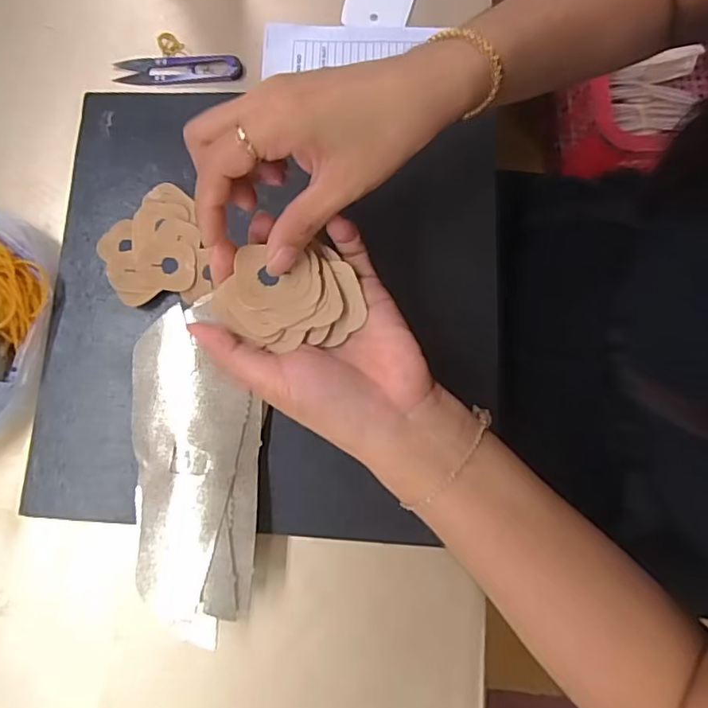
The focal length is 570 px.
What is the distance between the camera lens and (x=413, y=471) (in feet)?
0.977

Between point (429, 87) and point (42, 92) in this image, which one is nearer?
point (429, 87)

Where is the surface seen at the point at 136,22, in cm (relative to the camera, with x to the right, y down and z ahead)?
(-17.6, -26.8, 41.6)

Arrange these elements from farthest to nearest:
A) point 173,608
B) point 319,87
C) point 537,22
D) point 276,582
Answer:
point 276,582 > point 173,608 > point 537,22 > point 319,87

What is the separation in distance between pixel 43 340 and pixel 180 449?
0.417 ft

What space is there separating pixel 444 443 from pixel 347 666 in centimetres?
19.2

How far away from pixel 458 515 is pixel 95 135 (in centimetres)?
34.9

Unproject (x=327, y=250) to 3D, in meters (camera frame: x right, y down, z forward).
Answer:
(-0.015, -0.057, 0.306)

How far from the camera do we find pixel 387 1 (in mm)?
426

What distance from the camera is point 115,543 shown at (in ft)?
1.307

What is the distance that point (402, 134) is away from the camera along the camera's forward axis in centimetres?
25.5

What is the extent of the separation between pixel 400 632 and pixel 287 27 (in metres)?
0.438

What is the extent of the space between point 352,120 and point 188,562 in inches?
10.41

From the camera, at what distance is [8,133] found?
1.348ft

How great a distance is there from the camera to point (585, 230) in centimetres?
44.4

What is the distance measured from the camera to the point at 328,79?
0.249m

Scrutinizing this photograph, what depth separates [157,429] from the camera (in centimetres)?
35.9

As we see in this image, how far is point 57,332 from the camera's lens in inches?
15.01

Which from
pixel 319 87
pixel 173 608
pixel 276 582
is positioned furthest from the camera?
pixel 276 582

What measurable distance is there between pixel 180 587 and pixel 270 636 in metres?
0.082

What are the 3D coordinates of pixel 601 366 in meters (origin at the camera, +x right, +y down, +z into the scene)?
(0.166, 0.004, 0.410)

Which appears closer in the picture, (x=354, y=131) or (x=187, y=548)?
(x=354, y=131)

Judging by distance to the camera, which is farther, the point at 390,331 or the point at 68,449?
the point at 68,449
